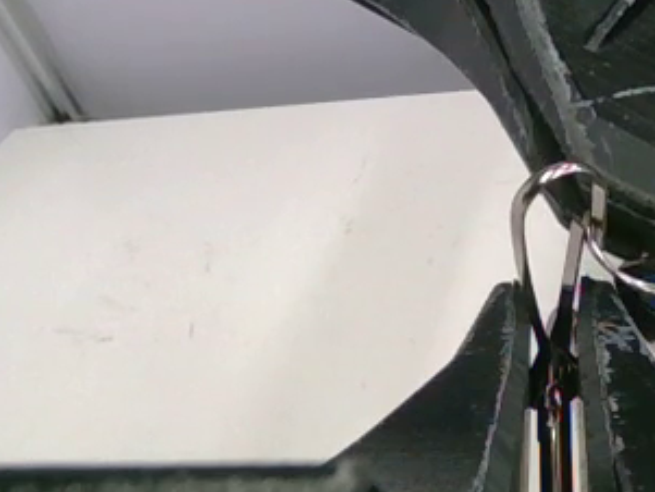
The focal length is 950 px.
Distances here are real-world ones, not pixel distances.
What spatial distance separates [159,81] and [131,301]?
31.8cm

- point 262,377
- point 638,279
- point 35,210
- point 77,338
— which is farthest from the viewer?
point 35,210

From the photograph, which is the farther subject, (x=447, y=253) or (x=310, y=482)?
(x=447, y=253)

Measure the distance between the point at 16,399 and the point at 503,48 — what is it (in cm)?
61.6

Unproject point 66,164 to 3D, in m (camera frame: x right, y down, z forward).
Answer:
(-0.231, -0.077, 0.953)

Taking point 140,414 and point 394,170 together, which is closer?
point 140,414

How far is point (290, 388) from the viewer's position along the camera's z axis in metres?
0.63

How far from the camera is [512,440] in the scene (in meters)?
0.09

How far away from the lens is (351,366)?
625 mm

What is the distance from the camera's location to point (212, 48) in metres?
0.95

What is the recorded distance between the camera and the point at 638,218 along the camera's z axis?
0.13 meters

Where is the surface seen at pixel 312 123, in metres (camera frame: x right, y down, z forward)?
(-0.011, -0.110, 0.867)

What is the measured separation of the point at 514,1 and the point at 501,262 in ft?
1.66

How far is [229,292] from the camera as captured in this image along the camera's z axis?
72.5 cm

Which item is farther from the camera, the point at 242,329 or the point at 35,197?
the point at 35,197

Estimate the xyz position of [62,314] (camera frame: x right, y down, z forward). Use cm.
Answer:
(-18.8, 4.9, 77.3)

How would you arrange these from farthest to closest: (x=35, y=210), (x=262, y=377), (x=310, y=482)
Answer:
1. (x=35, y=210)
2. (x=262, y=377)
3. (x=310, y=482)

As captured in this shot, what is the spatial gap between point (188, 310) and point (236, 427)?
0.13 m

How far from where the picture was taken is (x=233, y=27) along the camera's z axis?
0.92m

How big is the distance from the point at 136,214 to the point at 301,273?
0.20 metres

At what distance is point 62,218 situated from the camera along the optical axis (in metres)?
0.88

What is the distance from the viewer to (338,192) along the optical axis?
30.54 inches

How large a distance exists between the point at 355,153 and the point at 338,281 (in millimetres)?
156
